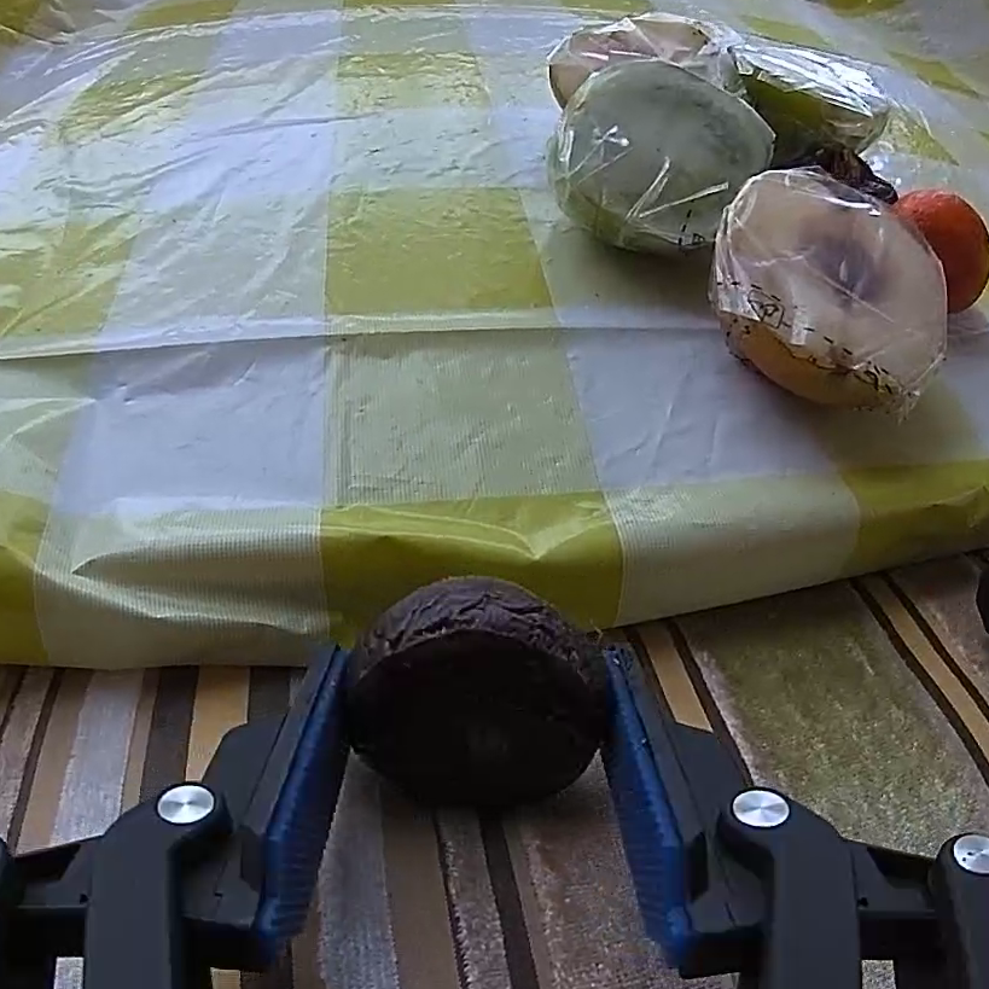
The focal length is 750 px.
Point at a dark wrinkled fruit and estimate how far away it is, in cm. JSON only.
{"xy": [476, 707], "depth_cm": 10.4}
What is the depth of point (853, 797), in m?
0.119
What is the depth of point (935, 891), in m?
0.061
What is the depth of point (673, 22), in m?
0.219
